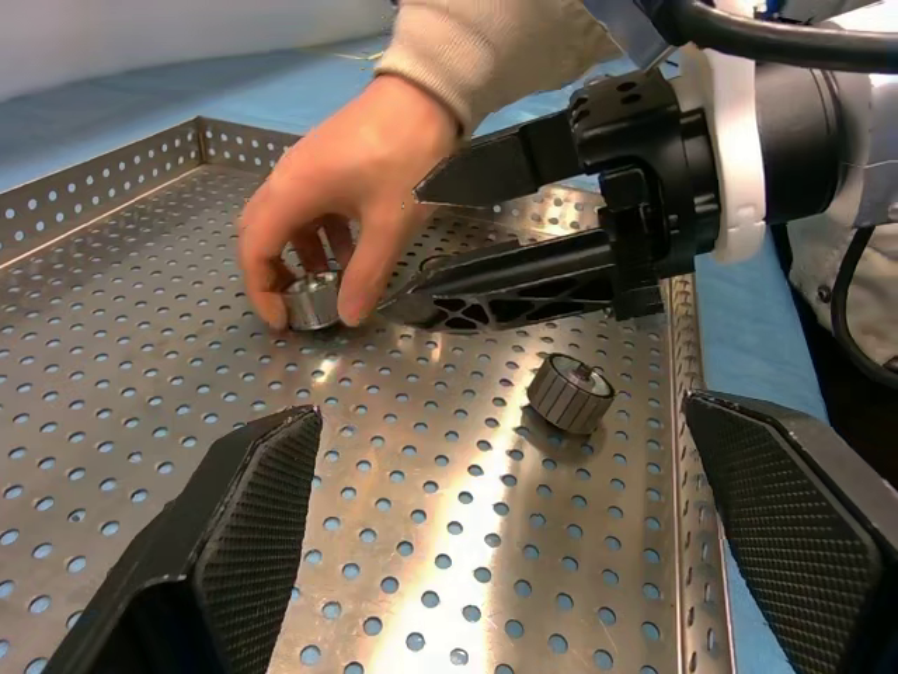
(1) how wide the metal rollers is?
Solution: 2.5 centimetres
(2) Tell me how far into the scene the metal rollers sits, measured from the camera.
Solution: 27.9 centimetres
